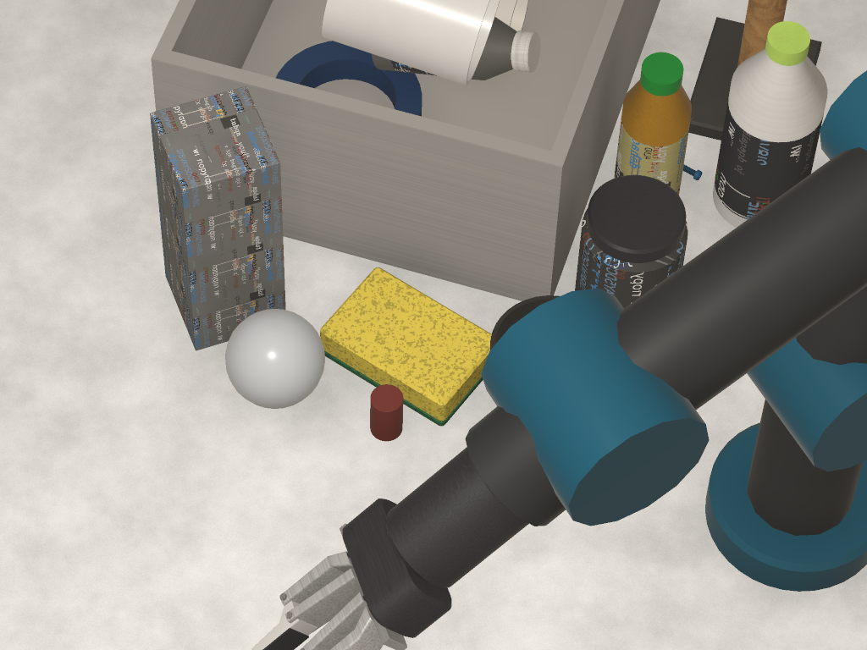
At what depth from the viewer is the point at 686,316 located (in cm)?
166.5

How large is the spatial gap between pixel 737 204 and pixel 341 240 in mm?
294

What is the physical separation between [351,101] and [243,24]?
0.754 feet

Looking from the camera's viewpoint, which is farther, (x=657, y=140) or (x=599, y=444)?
(x=657, y=140)

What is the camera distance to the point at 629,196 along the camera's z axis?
204.0cm

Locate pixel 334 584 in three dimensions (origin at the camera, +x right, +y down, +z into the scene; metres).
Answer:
(-0.060, 0.158, 1.759)

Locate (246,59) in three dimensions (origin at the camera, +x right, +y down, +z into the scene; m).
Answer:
(-0.145, -0.206, 2.232)

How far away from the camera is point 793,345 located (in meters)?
1.818

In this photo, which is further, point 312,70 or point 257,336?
point 312,70

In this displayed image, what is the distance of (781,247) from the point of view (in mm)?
1671

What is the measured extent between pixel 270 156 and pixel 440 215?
0.554ft

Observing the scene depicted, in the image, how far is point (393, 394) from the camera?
2.017m

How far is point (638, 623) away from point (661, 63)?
401mm

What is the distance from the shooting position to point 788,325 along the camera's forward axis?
1.679m

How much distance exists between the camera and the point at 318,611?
1.772 meters

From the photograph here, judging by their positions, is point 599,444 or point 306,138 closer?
point 599,444

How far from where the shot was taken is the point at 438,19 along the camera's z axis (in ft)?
6.686
